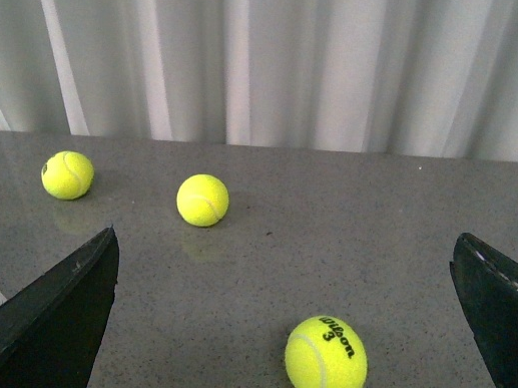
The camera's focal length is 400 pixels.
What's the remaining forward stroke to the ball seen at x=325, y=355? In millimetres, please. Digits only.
114
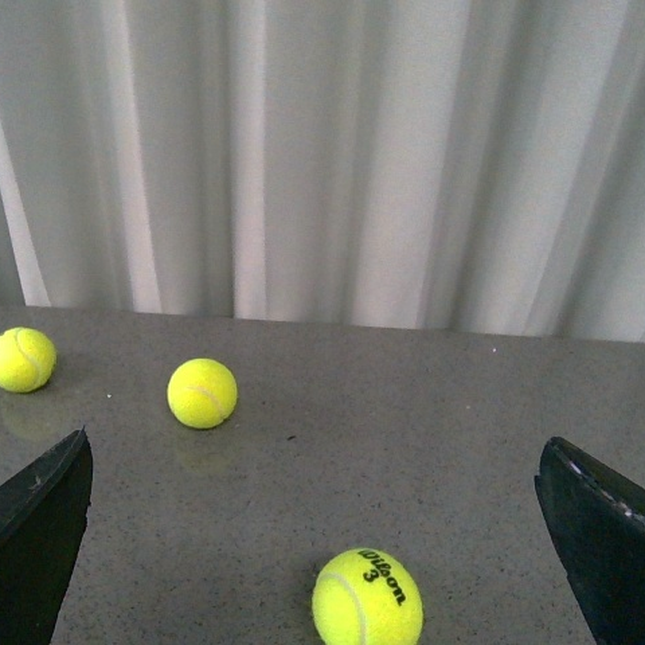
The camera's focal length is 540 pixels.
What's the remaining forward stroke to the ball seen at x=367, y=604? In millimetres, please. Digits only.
112
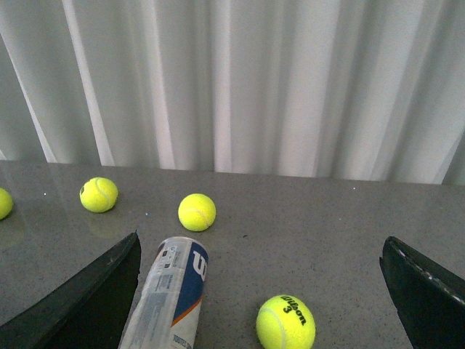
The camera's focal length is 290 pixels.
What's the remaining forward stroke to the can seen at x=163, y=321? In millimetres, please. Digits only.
98
